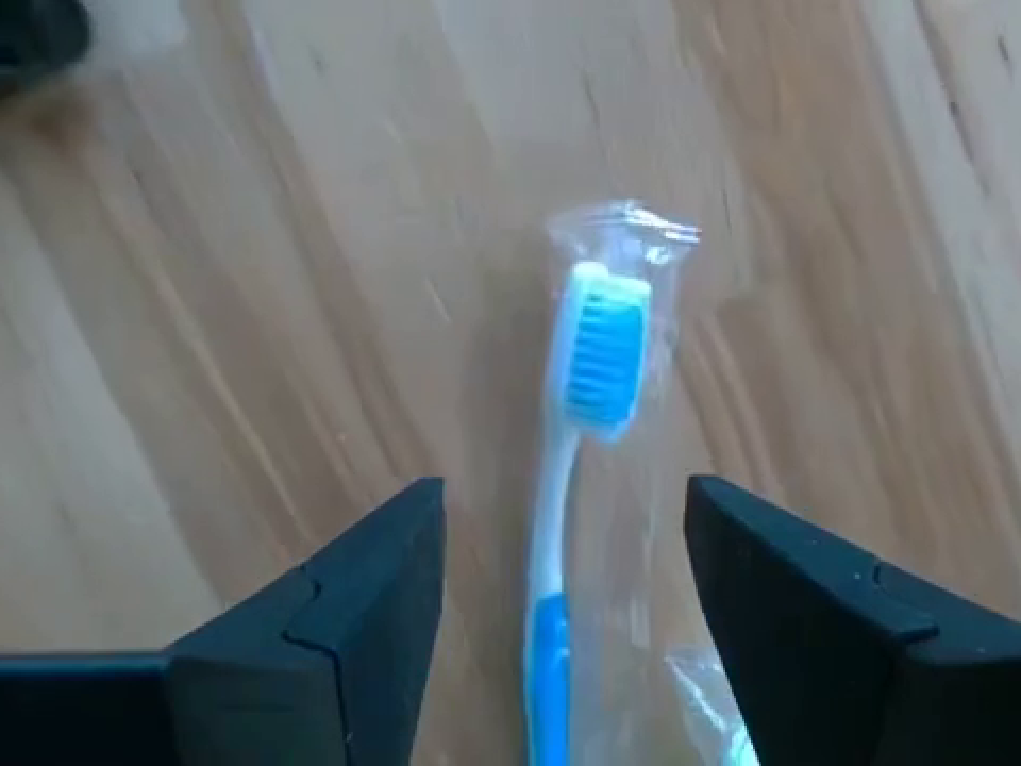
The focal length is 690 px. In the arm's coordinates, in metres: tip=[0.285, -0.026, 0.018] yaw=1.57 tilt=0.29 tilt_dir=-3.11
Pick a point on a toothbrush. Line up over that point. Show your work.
Toothbrush: pixel (594, 373)
Going straight down, the gripper lands at: (566, 465)
Offset right in the image ≈ 0.004 m
Offset up in the image ≈ 0.019 m
Image right, in the arm's axes = (cos(yaw), sin(yaw)) = (cos(1.57), sin(1.57)) = (0.001, 1.000)
Image up, in the arm's axes = (-sin(yaw), cos(yaw)) = (-1.000, 0.001)
Move = offset right × image right + offset up × image up = 0.004 × (0.001, 1.000) + 0.019 × (-1.000, 0.001) = (-0.019, 0.004) m
Goal = tip + move = (0.285, -0.026) + (-0.019, 0.004) = (0.266, -0.022) m
Distance to move = √((-0.019)² + 0.004²) = 0.019 m
Lined up already (within 0.02 m)? 0.019 < 0.02, so yes
